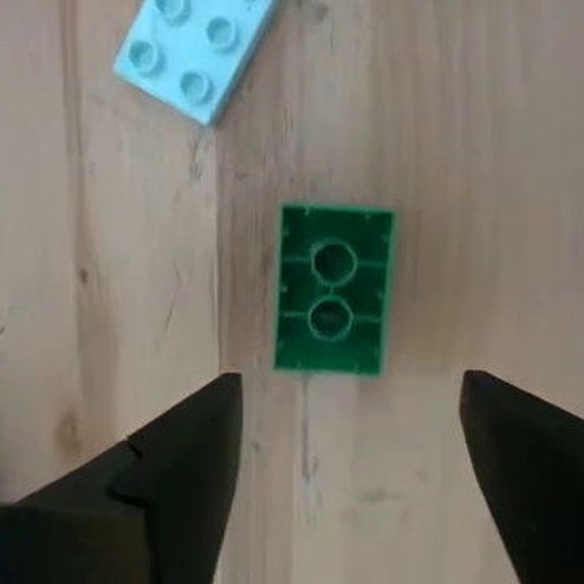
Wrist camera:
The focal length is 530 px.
Q1. Would a straight approach by the gripper miss the green brick at [336, 236] by more than 4 cm? Answer yes or no.
A1. no

Q2. Relative position in the image: is the green brick at [336, 236] right or left of the blue brick at [188, 47]?
A2. right

Q3. Up or down: which image direction moves the gripper away from the blue brick at [188, 47]?
A3. down

